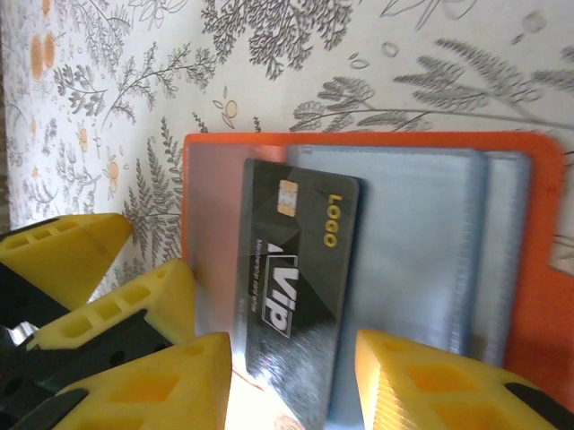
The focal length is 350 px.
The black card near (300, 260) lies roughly 0.030 m from the fingertips.
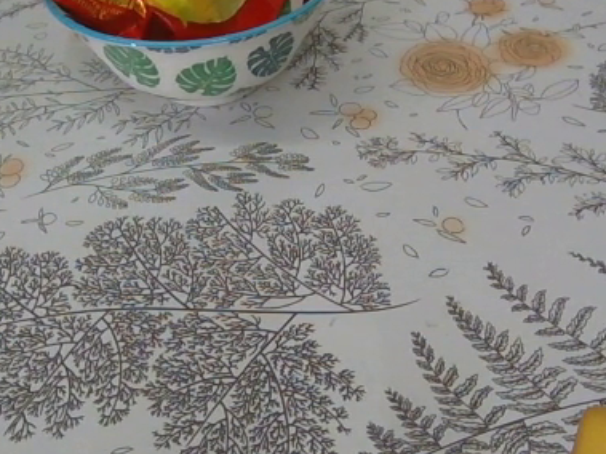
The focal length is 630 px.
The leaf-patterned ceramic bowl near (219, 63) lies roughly 0.160 m from the fingertips.
